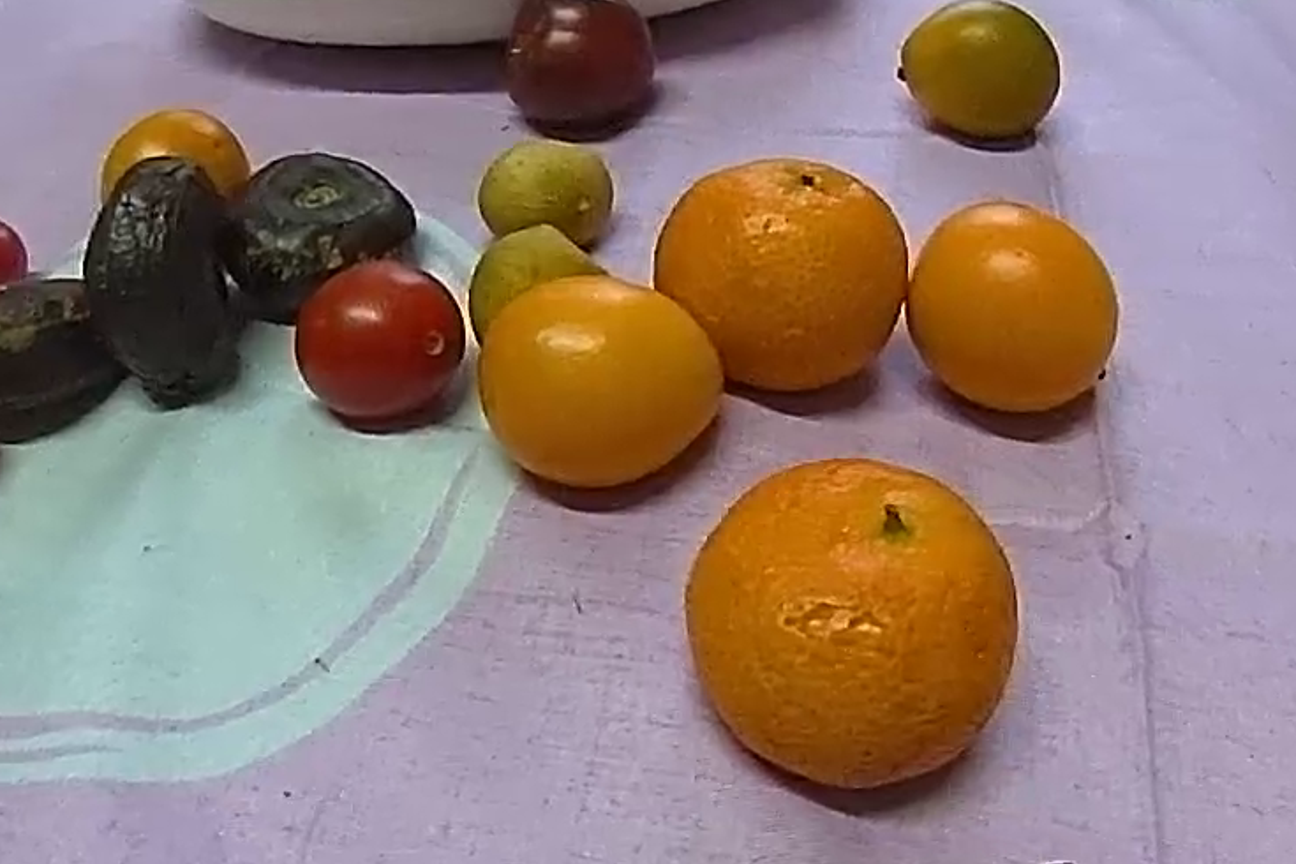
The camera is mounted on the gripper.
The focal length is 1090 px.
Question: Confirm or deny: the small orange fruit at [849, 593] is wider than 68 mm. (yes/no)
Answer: no

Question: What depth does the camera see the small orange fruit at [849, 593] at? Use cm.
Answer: 12.6

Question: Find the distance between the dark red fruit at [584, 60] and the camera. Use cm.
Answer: 24.9

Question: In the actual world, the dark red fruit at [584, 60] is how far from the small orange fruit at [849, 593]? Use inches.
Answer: 7.1

